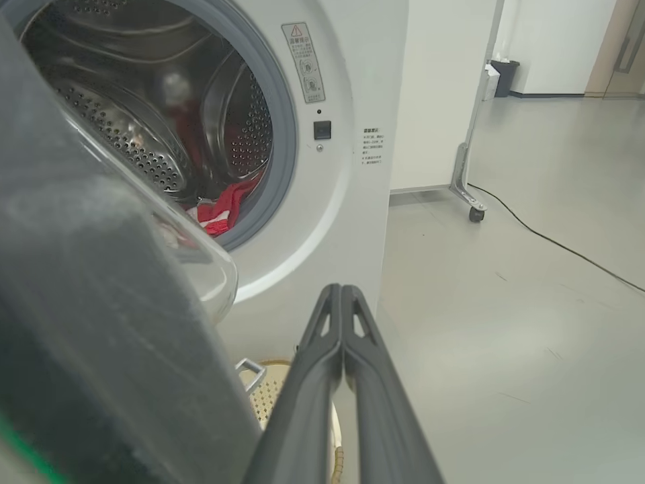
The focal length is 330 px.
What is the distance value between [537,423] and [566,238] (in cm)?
72.0

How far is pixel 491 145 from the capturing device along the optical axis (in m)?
1.78

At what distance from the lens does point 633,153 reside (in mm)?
1734

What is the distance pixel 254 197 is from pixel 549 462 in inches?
24.06

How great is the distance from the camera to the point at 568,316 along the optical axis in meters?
0.74

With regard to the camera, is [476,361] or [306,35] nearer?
[306,35]

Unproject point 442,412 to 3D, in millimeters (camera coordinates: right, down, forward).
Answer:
(214, 303, 556)

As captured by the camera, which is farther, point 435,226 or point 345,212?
point 435,226

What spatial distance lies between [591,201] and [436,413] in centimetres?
119.9

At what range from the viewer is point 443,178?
1.17 meters

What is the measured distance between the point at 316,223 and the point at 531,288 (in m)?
0.69

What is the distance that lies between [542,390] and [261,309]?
0.55m

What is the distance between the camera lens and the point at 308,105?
0.36 m

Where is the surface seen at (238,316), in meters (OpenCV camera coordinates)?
(-0.123, 0.111, 0.492)

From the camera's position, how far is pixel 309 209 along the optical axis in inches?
16.79

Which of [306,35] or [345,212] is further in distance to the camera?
[345,212]

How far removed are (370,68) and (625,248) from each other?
1122 mm

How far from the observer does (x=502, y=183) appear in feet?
4.51

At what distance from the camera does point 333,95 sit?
14.10 inches

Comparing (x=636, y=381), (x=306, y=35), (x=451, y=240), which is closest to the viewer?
(x=306, y=35)

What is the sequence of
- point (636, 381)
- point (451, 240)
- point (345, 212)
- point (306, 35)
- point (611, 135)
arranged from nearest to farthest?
point (306, 35), point (345, 212), point (636, 381), point (451, 240), point (611, 135)

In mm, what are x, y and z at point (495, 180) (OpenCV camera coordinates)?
(755, -267, 1399)

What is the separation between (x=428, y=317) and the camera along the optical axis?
29.29 inches
